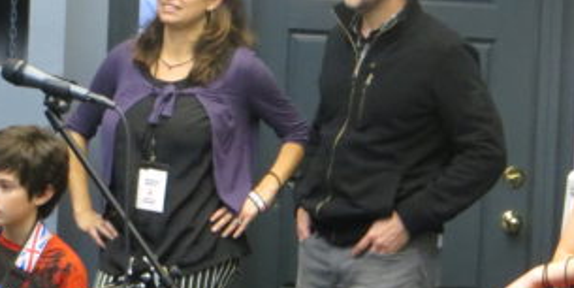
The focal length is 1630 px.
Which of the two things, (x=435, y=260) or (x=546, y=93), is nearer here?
(x=435, y=260)

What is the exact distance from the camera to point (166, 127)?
15.1 ft

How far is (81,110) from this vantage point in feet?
15.9

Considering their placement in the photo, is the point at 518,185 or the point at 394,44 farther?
the point at 518,185

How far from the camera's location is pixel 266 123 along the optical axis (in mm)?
4862

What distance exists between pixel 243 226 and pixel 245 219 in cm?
3

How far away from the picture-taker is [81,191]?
15.8 feet

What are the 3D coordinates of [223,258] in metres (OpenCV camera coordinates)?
(-0.18, 0.33, 4.65)

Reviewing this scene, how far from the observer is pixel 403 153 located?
440cm

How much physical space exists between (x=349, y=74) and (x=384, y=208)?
15.7 inches

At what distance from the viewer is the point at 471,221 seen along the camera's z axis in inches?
219

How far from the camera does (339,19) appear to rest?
4.58m

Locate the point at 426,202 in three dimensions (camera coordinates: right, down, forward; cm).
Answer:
(37, 16, 434)

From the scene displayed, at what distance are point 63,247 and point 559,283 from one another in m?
1.42

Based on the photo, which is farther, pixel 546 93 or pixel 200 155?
pixel 546 93

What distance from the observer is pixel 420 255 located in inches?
175

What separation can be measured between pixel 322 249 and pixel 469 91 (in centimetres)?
60

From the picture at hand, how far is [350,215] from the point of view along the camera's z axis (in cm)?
440

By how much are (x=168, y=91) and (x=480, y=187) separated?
94 centimetres

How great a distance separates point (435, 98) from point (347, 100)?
254 millimetres

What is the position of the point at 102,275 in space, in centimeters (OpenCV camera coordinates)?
(-53, 38, 466)
